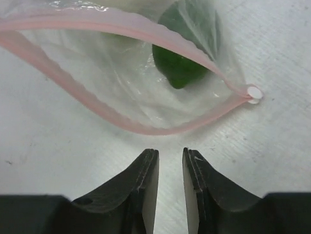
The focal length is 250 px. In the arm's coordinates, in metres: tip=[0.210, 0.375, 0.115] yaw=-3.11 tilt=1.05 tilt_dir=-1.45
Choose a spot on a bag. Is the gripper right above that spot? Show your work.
Bag: pixel (83, 69)
Going straight down, the gripper lands at: (189, 160)
Error right in the picture: about -0.119 m
Error up in the picture: about 0.102 m
Picture right, in the arm's axes = (cos(yaw), sin(yaw)) = (cos(-3.11), sin(-3.11)) = (-1.000, -0.032)
Picture up, in the arm's axes = (-sin(yaw), cos(yaw)) = (0.032, -1.000)
Move = error right * picture right + error up * picture up = -0.119 * (-1.000, -0.032) + 0.102 * (0.032, -1.000) = (0.122, -0.098) m
Goal = tip + move = (0.210, 0.375) + (0.122, -0.098) = (0.332, 0.277) m
Distance to move = sqrt(0.122^2 + (-0.098)^2) = 0.156 m
Lined up (within 0.02 m)? 0.156 >= 0.02, so no
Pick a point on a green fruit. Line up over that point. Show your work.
Green fruit: pixel (178, 71)
Going straight down, the gripper lands at: (189, 160)
Error right in the picture: about -0.005 m
Error up in the picture: about 0.080 m
Picture right, in the arm's axes = (cos(yaw), sin(yaw)) = (cos(-3.11), sin(-3.11)) = (-1.000, -0.032)
Picture up, in the arm's axes = (-sin(yaw), cos(yaw)) = (0.032, -1.000)
Move = error right * picture right + error up * picture up = -0.005 * (-1.000, -0.032) + 0.080 * (0.032, -1.000) = (0.008, -0.080) m
Goal = tip + move = (0.210, 0.375) + (0.008, -0.080) = (0.218, 0.295) m
Distance to move = sqrt(0.008^2 + (-0.080)^2) = 0.080 m
Lined up before moving (within 0.02 m)? 0.080 >= 0.02, so no
